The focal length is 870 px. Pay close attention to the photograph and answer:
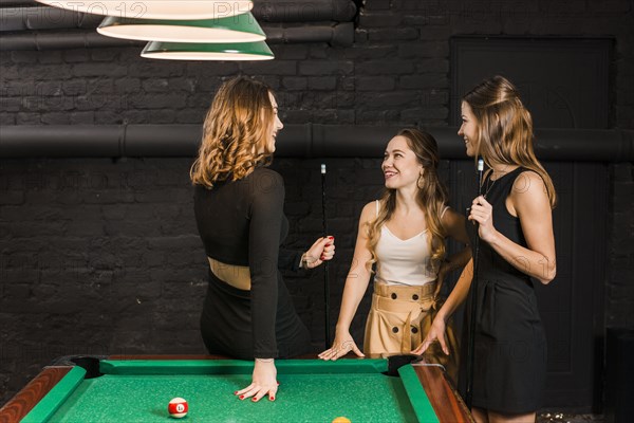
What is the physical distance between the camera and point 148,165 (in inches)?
196

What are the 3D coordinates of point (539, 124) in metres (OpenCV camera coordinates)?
(1.29, -0.50, 5.05)

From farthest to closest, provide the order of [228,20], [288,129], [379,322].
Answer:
[288,129] → [379,322] → [228,20]

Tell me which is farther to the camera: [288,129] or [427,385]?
[288,129]

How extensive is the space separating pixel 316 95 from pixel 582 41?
1568mm

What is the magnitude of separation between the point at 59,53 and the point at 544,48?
2.77 metres

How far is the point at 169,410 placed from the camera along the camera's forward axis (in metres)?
2.48

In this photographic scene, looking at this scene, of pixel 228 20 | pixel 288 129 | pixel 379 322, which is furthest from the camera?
pixel 288 129

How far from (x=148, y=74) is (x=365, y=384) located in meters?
2.72

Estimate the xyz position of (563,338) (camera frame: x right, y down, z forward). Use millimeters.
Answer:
(1457, 752, 5152)

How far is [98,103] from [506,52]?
2351 mm

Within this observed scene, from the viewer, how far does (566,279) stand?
5145 mm

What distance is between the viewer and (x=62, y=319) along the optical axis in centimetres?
504

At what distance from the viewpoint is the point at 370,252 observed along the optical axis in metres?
3.83

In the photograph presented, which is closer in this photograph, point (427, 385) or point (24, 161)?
point (427, 385)

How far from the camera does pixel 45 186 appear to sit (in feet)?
16.4

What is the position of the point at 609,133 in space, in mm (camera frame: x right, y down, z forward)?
(1649, -438, 4926)

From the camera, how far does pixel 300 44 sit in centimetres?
493

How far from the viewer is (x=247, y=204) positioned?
2967 millimetres

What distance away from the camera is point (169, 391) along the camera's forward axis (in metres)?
2.77

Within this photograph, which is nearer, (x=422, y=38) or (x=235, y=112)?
(x=235, y=112)

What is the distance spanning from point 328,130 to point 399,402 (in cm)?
242

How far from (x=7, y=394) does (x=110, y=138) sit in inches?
64.5
